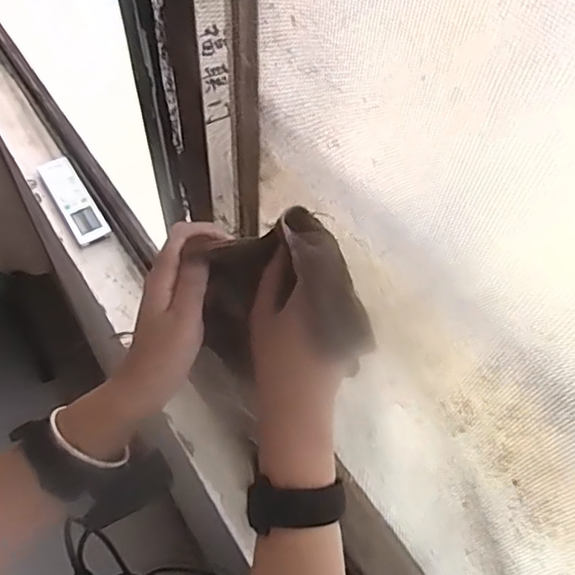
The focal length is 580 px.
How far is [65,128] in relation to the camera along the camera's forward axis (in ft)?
3.036

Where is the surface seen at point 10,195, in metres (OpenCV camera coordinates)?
(-0.596, -0.197, 1.250)

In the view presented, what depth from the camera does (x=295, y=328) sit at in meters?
0.378

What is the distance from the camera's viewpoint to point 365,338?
1.212 feet

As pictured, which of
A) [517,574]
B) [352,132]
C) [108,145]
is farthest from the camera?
[108,145]

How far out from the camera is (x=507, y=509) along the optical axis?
0.336 m

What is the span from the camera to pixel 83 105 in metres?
1.790

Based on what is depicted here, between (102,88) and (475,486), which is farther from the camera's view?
(102,88)

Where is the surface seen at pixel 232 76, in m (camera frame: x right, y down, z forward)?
(-0.037, -0.140, 0.387)

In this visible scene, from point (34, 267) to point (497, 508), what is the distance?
4.373 feet

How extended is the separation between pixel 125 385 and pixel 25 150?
730 mm

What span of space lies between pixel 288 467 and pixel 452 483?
112 millimetres

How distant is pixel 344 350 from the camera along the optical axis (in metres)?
0.372

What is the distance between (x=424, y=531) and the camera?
1.472 ft

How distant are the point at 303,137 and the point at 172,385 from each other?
0.617 ft

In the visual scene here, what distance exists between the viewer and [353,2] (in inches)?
9.73

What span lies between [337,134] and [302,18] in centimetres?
6.0

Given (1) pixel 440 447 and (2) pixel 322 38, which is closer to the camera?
(2) pixel 322 38

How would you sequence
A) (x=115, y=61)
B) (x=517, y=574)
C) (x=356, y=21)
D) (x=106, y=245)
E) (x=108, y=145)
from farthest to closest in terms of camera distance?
(x=108, y=145), (x=115, y=61), (x=106, y=245), (x=517, y=574), (x=356, y=21)

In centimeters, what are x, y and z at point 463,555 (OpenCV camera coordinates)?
(12.5, 18.9, 41.1)

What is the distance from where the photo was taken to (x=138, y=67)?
15.99 inches

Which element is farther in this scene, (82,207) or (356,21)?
(82,207)

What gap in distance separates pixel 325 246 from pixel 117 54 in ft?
5.228
